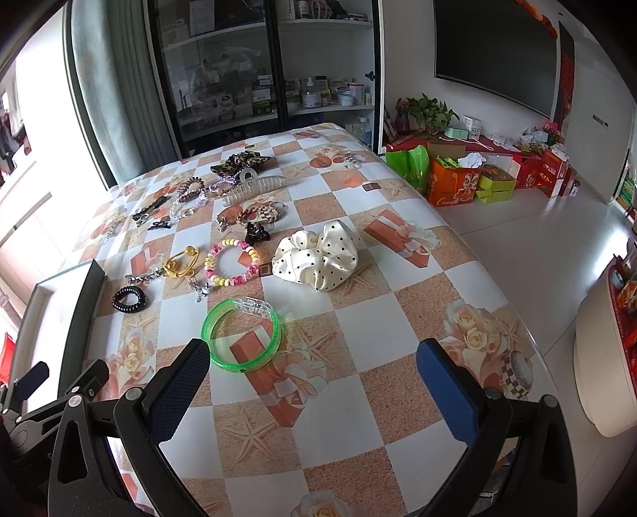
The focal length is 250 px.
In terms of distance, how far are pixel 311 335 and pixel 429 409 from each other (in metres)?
0.123

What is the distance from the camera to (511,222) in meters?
1.180

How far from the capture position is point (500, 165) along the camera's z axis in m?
1.287

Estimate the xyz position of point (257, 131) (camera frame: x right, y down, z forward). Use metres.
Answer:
(-0.240, -0.614, 0.932)

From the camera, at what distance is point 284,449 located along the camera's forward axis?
150 millimetres

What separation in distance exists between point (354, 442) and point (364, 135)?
1264 millimetres

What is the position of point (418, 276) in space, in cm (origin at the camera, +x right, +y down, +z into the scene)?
(11.3, 0.5, 24.2)

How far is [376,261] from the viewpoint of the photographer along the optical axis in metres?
0.265

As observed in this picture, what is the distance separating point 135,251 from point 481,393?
437mm

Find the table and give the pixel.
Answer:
(458, 286)

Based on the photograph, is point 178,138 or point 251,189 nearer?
point 251,189

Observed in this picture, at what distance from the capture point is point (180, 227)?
34.6cm

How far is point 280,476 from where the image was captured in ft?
0.442

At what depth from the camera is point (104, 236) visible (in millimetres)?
364

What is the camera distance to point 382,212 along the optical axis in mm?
314

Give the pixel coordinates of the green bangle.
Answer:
[242, 335]

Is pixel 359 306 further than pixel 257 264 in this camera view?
No

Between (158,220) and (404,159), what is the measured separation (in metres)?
1.150

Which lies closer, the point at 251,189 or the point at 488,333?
the point at 488,333
